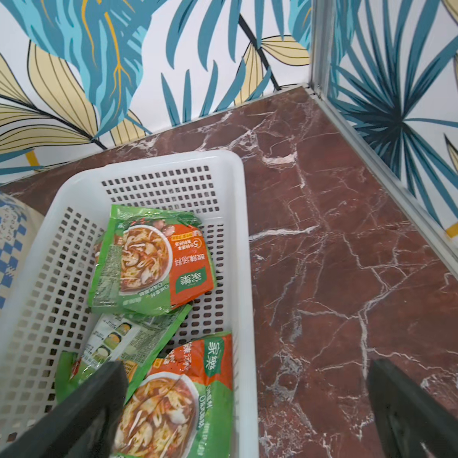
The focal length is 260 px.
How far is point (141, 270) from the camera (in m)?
0.362
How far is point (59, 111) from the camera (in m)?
0.528
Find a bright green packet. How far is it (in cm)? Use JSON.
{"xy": [130, 337], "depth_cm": 32.8}
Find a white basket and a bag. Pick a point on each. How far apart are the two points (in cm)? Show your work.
White basket: pixel (46, 323), depth ≈ 30.0 cm
Bag: pixel (153, 266), depth ≈ 36.8 cm
Gap in the image plane ≈ 11.4 cm
Depth gap = 36.8 − 30.0 = 6.8 cm
Distance = √(gap in the image plane² + depth gap²) = √(11.4² + 6.8²) = 13.3 cm
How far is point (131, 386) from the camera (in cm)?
27.2
